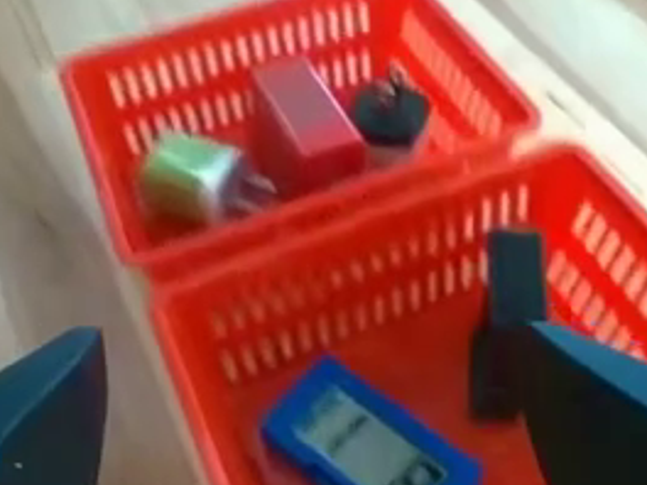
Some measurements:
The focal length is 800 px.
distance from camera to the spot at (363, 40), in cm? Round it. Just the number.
36
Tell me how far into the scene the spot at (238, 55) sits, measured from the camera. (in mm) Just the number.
335
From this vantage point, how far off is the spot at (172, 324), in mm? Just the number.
233
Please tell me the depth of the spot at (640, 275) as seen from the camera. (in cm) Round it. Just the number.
26
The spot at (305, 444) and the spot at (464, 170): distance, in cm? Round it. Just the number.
11
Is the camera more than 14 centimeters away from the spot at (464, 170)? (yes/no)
Yes
